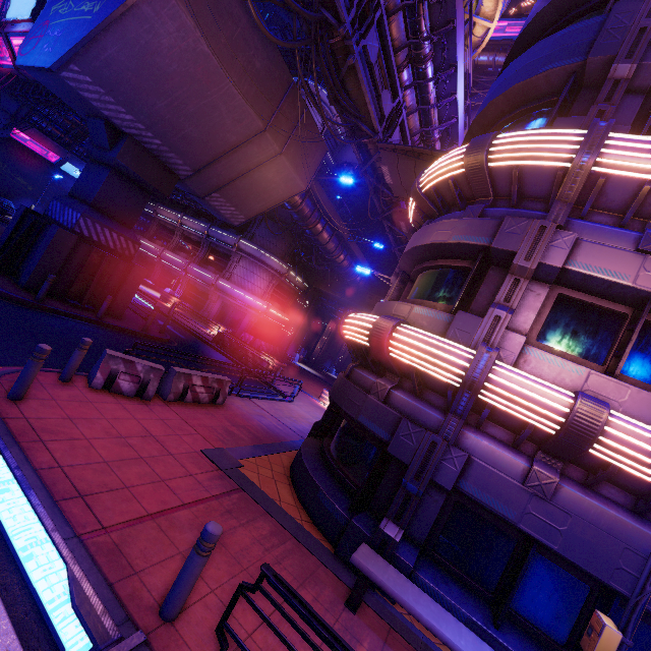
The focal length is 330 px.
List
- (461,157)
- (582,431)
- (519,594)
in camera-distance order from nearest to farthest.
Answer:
(582,431) < (519,594) < (461,157)

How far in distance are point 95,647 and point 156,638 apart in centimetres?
57

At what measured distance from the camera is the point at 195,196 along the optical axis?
18.0 metres

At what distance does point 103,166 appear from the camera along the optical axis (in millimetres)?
14195

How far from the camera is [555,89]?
7895 mm

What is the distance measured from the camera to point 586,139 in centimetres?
591

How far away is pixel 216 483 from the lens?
261 inches

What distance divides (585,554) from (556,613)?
142cm

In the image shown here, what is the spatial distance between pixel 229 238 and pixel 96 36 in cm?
2343

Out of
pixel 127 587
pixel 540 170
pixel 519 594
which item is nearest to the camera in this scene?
pixel 127 587

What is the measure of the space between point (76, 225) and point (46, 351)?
10104mm

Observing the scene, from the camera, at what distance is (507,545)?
6109 mm

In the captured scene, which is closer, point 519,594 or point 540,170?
point 519,594

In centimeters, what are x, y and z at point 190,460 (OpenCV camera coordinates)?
(-289, 289, 697)

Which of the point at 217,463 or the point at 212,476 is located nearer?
the point at 212,476

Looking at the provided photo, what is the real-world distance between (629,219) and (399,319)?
4.59m

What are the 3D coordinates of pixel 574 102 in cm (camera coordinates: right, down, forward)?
(578, -519, 757)

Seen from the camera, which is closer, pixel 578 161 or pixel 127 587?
pixel 127 587

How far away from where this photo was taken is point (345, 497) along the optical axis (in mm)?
7207

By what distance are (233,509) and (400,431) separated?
3.50 m

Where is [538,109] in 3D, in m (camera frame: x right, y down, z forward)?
(5.47, -5.55, 8.36)

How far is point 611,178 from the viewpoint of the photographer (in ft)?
19.6

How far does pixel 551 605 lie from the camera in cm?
566
